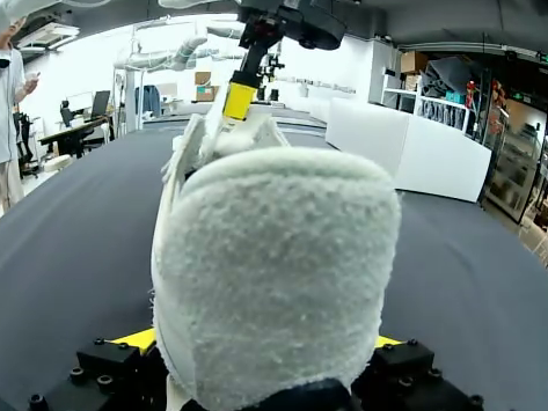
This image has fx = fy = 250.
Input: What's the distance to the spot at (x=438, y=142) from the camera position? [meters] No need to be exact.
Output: 0.37 m
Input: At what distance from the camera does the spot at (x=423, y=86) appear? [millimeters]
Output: 2988 mm
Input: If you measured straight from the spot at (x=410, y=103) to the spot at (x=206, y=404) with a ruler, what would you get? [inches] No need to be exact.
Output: 201 in
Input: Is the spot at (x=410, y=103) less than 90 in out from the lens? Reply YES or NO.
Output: NO
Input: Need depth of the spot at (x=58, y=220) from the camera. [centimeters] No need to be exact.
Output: 21 cm
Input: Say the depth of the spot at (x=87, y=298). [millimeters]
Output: 125 mm
